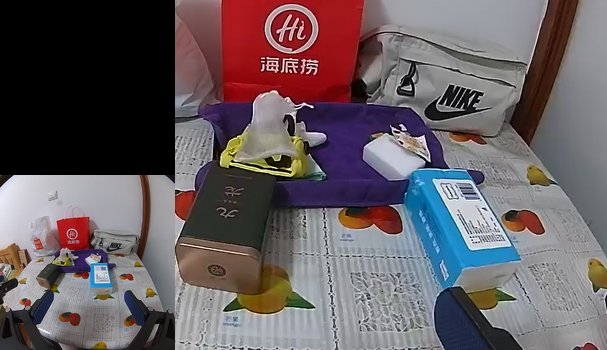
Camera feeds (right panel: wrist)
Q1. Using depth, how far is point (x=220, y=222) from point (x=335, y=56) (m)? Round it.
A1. ~0.37m

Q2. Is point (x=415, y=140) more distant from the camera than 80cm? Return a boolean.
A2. False

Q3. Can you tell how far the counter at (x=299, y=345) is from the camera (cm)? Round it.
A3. ~30cm

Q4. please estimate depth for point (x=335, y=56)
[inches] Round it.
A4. ~23in

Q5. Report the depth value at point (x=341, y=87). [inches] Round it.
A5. ~24in

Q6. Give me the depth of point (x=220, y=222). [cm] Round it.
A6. ~31cm

